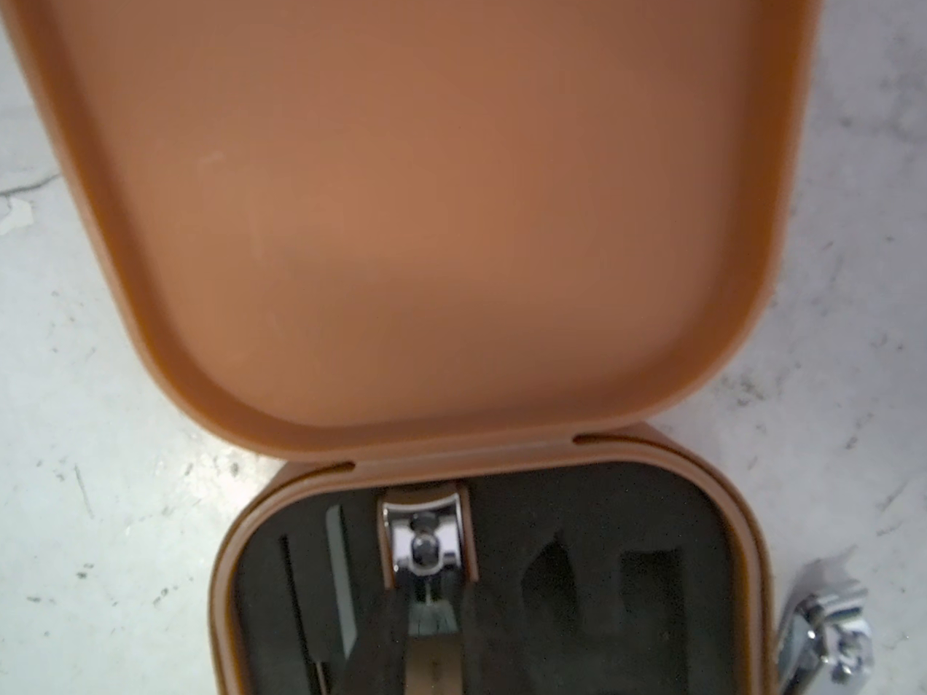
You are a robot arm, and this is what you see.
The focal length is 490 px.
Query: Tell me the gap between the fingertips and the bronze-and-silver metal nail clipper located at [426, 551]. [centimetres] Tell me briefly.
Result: The fingertips are 2 cm from the bronze-and-silver metal nail clipper located at [426, 551].
